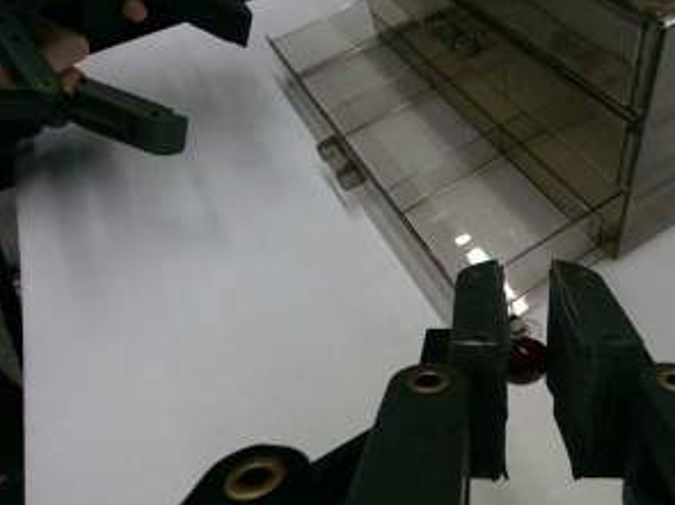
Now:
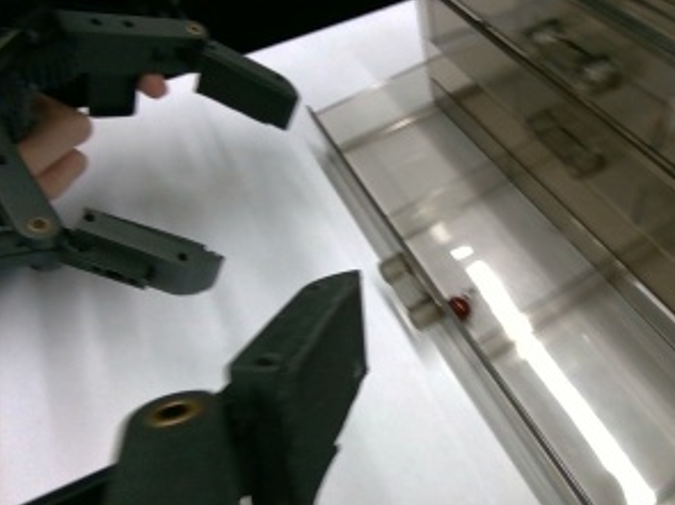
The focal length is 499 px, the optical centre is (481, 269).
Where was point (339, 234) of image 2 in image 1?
[294, 138]
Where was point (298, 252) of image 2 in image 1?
[260, 150]
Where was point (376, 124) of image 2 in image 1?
[328, 55]
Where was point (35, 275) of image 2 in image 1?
[49, 176]
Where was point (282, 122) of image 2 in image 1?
[242, 40]
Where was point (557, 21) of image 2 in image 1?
out of view
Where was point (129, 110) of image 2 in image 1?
[117, 34]
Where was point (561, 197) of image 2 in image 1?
[465, 91]
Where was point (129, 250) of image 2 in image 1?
[115, 115]
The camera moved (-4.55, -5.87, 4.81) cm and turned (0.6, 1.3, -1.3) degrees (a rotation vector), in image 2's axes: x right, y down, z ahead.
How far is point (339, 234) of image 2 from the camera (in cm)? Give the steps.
Match in image 1: (294, 138)
Lens distortion: small
Without the rotation = (294, 138) rotated by (-0.6, -1.3, 1.3) degrees = (285, 138)
Disparity in y = 138 - 234 = -96 px
Pixels from centre = 138 - 269 = -131 px
Depth = (focal length * move down - pixels from centre * move ahead) / disparity = (499 * (-5.87) - (-131) * 4.81) / (-96) = (-2929.13 - (-630.11)) / (-96) = -2299.02 / (-96) = 23.9 cm
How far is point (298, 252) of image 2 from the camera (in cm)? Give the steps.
Match in image 1: (260, 150)
Lens distortion: small
Without the rotation = (260, 150) rotated by (-0.6, -1.3, 1.3) degrees = (250, 149)
Disparity in y = 149 - 252 = -103 px
Pixels from centre = 149 - 269 = -120 px
Depth = (focal length * move down - pixels from centre * move ahead) / disparity = (499 * (-5.87) - (-120) * 4.81) / (-103) = (-2929.13 - (-577.2)) / (-103) = -2351.93 / (-103) = 22.8 cm
